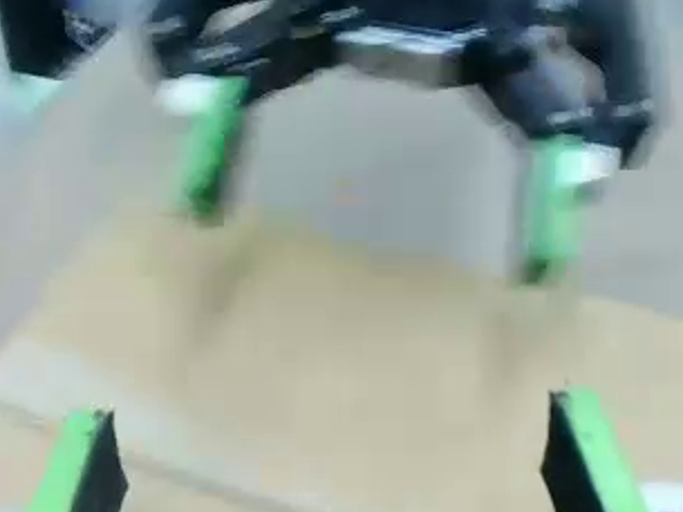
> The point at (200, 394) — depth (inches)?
about 9.2 in
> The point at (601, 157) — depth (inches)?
about 8.3 in
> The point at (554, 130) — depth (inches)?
about 8.2 in
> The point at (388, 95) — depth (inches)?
about 22.9 in
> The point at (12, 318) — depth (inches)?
about 15.1 in
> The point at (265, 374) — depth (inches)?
about 9.6 in
